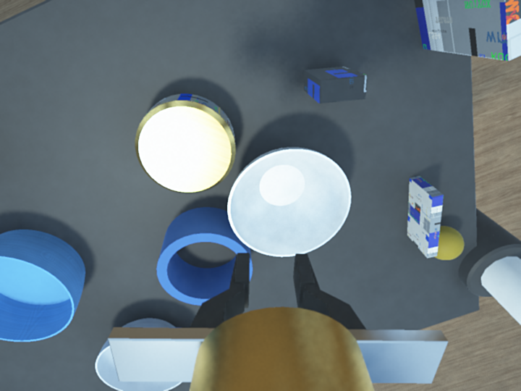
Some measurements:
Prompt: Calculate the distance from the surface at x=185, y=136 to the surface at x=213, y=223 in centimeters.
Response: 9.3 cm

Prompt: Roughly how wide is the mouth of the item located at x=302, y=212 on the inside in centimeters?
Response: 11.1 cm

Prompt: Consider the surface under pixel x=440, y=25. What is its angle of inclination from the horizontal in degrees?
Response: 90 degrees

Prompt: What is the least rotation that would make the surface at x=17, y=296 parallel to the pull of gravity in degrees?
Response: 89 degrees

